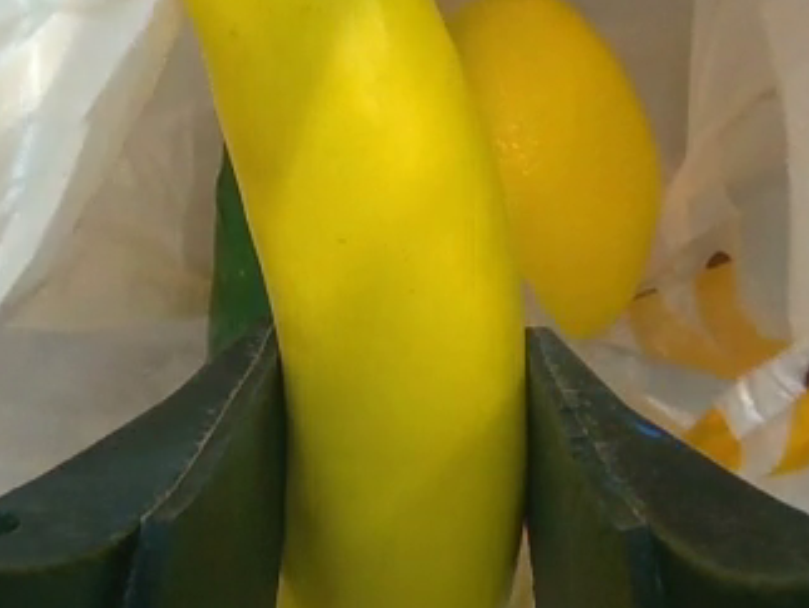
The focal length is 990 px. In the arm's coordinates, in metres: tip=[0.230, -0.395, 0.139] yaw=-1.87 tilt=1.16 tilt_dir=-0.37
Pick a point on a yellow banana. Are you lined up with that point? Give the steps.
Yellow banana: pixel (360, 154)
Going straight down, the gripper lands at: (405, 346)
Error right in the image: about -0.011 m
Error up in the image: about 0.015 m
Image right, in the arm's axes = (cos(yaw), sin(yaw)) = (cos(-1.87), sin(-1.87)) = (-0.295, -0.956)
Image up, in the arm's axes = (-sin(yaw), cos(yaw)) = (0.956, -0.295)
Move = error right * image right + error up * image up = -0.011 * (-0.295, -0.956) + 0.015 * (0.956, -0.295) = (0.018, 0.006) m
Target = tip + move = (0.230, -0.395) + (0.018, 0.006) = (0.248, -0.389) m
Length of the move = sqrt(0.018^2 + 0.006^2) = 0.019 m
Lined up (within 0.02 m)? 0.019 < 0.02, so yes
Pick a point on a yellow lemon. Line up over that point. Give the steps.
Yellow lemon: pixel (531, 79)
Going straight down, the gripper lands at: (405, 346)
Error right in the image: about 0.033 m
Error up in the image: about 0.065 m
Image right, in the arm's axes = (cos(yaw), sin(yaw)) = (cos(-1.87), sin(-1.87)) = (-0.295, -0.956)
Image up, in the arm's axes = (-sin(yaw), cos(yaw)) = (0.956, -0.295)
Move = error right * image right + error up * image up = 0.033 * (-0.295, -0.956) + 0.065 * (0.956, -0.295) = (0.052, -0.051) m
Target = tip + move = (0.230, -0.395) + (0.052, -0.051) = (0.282, -0.446) m
Length of the move = sqrt(0.052^2 + (-0.051)^2) = 0.073 m
Lined up before moving (within 0.02 m)? 0.073 >= 0.02, so no
